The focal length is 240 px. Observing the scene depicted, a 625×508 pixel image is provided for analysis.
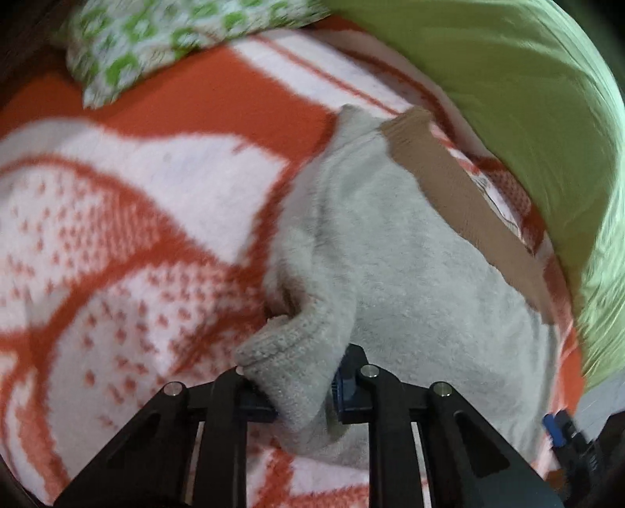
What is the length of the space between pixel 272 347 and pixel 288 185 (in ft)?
0.387

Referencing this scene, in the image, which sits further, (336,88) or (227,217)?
(336,88)

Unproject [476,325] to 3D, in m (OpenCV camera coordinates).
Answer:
(0.131, 0.049, 0.150)

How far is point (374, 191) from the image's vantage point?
155 millimetres

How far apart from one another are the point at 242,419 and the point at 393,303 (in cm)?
10.1

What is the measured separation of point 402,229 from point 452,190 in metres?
0.088

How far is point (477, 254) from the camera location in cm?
17.7

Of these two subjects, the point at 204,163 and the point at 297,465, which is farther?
the point at 204,163

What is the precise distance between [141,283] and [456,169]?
0.280 m

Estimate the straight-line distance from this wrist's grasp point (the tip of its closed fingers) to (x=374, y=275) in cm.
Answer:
4.7

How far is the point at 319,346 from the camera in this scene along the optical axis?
8.0 cm

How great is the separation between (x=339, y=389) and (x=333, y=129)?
0.200 metres

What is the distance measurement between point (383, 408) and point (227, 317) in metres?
0.092

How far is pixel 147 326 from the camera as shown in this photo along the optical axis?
0.103 metres

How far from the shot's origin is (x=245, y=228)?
144mm

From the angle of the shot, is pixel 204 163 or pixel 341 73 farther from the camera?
pixel 341 73

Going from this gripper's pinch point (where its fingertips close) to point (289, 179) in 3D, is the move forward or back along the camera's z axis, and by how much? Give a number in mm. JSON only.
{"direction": "forward", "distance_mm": 34}

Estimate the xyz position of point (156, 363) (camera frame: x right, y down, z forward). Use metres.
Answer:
(-0.079, 0.052, 0.099)

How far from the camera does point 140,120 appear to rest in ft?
0.444

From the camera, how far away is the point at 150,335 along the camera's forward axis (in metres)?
0.103

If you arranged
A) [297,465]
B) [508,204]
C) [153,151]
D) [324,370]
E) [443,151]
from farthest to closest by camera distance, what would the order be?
[508,204] > [443,151] > [153,151] > [297,465] > [324,370]

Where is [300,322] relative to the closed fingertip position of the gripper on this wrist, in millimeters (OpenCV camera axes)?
(-2, -14, -50)

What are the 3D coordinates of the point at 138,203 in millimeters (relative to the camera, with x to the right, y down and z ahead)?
(-106, -37, 121)

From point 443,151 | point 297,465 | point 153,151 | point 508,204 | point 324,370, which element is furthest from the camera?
point 508,204

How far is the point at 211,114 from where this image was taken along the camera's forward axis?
0.522 ft

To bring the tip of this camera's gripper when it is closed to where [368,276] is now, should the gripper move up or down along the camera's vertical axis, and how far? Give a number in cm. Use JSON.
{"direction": "up", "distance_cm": 2.7}

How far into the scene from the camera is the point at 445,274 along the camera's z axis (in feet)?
0.502
